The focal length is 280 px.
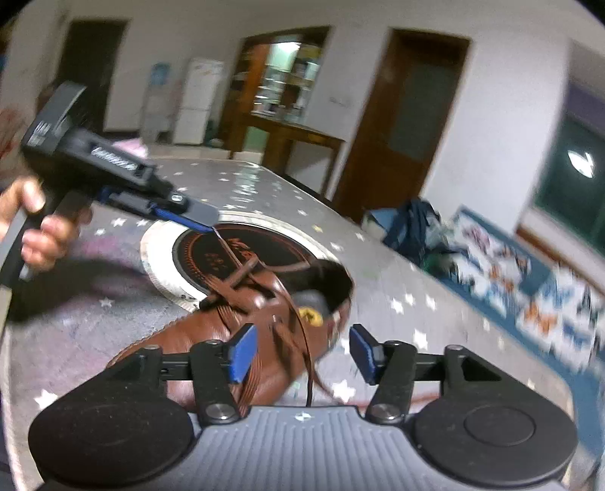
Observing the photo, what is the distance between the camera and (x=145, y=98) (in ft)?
10.51

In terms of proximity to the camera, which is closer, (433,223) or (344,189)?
(433,223)

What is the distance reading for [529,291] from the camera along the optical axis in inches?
49.41

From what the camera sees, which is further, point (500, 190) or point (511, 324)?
point (500, 190)

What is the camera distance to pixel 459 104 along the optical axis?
1588 mm

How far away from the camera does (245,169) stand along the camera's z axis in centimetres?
84.6

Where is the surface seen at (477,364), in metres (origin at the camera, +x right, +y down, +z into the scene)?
(0.054, 0.032, 0.071)

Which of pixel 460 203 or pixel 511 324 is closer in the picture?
pixel 511 324

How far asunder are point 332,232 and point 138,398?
1.827ft

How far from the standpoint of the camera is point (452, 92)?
1.60 m

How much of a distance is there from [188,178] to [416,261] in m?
1.03

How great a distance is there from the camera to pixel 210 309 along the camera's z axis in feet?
0.63

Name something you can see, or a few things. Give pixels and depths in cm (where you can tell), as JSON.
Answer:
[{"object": "grey tablecloth", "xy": [378, 264], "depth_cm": 52.1}, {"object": "brown leather shoe", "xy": [212, 332], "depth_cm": 18.1}, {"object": "butterfly-print bench cushion", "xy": [554, 319]}, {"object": "brown lace", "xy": [306, 347]}, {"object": "round black cooktop", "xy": [242, 253], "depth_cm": 42.1}, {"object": "yellow badge", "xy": [310, 315]}]

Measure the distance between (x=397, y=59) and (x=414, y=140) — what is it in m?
0.82

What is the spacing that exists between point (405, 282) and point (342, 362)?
26.4cm

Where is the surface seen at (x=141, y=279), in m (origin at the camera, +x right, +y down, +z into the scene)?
(-0.193, 0.021, 0.296)

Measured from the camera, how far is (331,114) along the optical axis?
2540mm

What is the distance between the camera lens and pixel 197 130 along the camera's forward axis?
3.65 meters
